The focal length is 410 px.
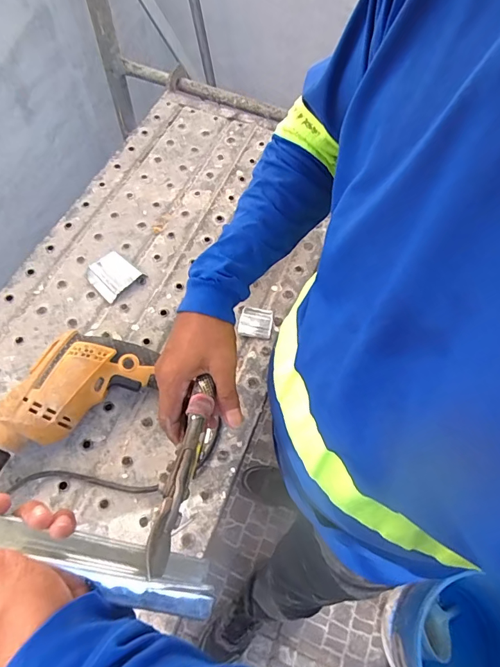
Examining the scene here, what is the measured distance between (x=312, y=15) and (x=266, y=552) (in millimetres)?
1507

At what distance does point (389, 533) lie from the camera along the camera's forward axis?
323 mm

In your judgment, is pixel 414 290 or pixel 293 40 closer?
pixel 414 290

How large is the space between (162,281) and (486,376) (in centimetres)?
50.4

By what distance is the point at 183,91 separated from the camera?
2.843 ft

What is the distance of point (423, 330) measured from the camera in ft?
0.741

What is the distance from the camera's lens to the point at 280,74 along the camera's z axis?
116.2 cm

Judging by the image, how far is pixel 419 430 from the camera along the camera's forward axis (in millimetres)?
238

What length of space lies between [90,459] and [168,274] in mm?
284

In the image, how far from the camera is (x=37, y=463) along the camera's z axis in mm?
497

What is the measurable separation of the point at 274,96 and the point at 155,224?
0.777m

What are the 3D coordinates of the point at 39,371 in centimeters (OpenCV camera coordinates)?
(-24.2, 4.3, 47.7)

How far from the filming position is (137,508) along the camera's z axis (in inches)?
19.00

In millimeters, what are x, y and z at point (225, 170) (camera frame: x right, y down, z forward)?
(-44, -297, 745)

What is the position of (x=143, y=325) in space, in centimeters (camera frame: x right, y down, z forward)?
(-15.1, -1.1, 58.7)

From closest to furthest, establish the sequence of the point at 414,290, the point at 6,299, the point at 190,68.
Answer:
the point at 414,290 → the point at 6,299 → the point at 190,68

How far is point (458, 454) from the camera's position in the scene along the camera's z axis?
0.706 ft

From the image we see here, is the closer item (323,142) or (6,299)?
(323,142)

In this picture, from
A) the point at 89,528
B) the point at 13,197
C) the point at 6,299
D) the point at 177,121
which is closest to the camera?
the point at 89,528

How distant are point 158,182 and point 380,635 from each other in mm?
1316

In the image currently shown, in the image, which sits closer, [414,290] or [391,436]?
[414,290]

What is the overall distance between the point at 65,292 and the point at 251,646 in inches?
43.63

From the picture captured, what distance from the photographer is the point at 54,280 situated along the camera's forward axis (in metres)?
0.616
